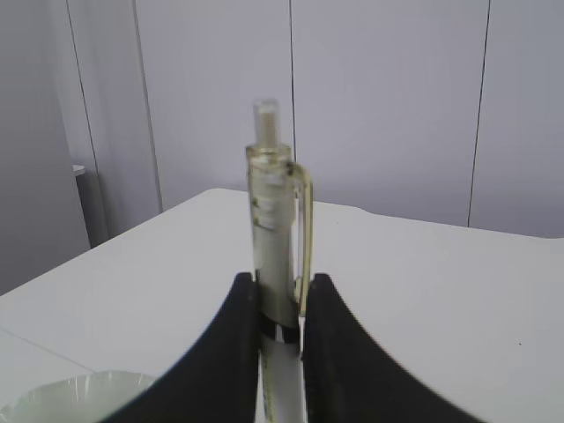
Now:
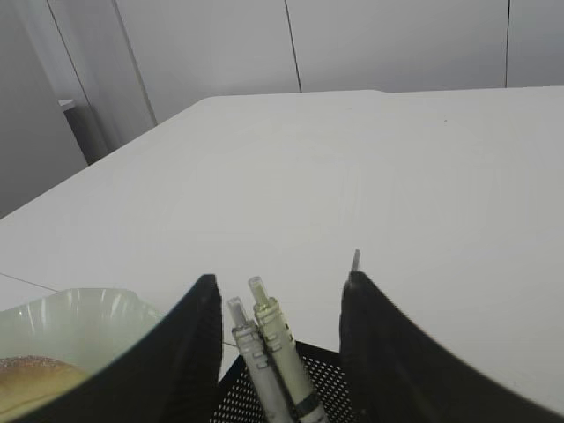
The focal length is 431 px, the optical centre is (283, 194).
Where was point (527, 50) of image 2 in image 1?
[488, 195]
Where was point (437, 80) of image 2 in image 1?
[414, 206]
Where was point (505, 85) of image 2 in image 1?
[469, 219]
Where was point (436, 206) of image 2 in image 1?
[405, 328]
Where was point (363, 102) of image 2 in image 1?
[351, 217]
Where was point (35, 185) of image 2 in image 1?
[35, 243]
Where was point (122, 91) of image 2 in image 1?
[134, 166]
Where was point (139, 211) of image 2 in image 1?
[153, 295]
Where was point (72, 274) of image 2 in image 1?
[94, 349]
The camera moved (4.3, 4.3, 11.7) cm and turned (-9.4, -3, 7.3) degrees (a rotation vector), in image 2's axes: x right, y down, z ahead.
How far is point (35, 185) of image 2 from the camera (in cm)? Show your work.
Match in image 1: (35, 243)
Lens distortion: small
With the camera's turn undone = (35, 243) rotated by (9.4, 3, -7.3) degrees = (70, 200)
Shift in x = 70 - 35 = 35 px
Pixels from centre = 70 - 283 = -213 px
Depth = (focal length × move right - pixels from centre × move ahead) / shift = (431 × 4.3 - (-213) × 11.7) / 35 = (1853.3 - (-2492.1)) / 35 = 4345.4 / 35 = 124.2 cm
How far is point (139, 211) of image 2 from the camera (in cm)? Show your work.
Match in image 1: (153, 295)
Lens distortion: small
With the camera's turn undone = (153, 295) rotated by (9.4, 3, -7.3) degrees = (189, 235)
Shift in x = 189 - 139 = 50 px
Pixels from centre = 189 - 283 = -94 px
Depth = (focal length × move right - pixels from centre × move ahead) / shift = (431 × 4.3 - (-94) × 11.7) / 50 = (1853.3 - (-1099.8)) / 50 = 2953.1 / 50 = 59.1 cm
